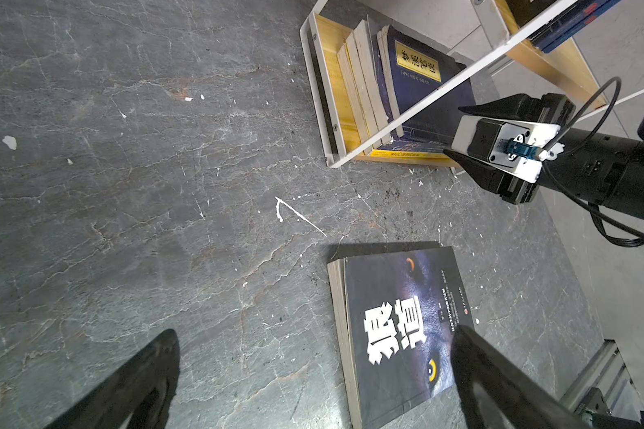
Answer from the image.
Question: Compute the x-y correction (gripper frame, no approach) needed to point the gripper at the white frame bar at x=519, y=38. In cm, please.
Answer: Go 13.4 centimetres right and 9.1 centimetres up.

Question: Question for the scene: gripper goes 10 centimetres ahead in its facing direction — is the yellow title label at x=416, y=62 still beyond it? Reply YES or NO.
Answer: YES

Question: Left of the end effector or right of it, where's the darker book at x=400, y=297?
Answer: Right, as far as I can tell.

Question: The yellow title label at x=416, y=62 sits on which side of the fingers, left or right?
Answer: From what I can see, right.

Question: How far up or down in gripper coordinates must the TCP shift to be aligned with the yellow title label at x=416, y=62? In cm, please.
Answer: You'd move 6.9 centimetres up.

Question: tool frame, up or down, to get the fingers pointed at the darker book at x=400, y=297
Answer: Go down.

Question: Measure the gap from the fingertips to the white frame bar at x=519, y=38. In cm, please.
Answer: 21.4 centimetres in a straight line.

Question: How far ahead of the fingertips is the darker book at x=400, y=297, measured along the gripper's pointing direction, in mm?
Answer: Close to 160 millimetres.

